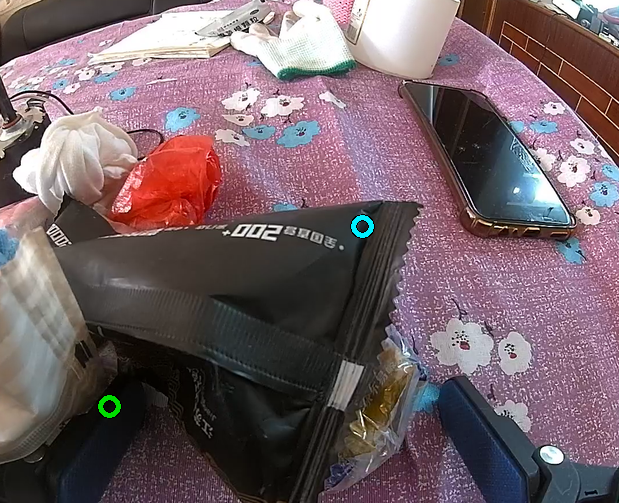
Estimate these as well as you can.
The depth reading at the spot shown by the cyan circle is 8 centimeters.
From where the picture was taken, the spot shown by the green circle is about 8 centimeters away.
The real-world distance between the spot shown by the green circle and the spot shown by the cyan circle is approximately 8 centimeters.
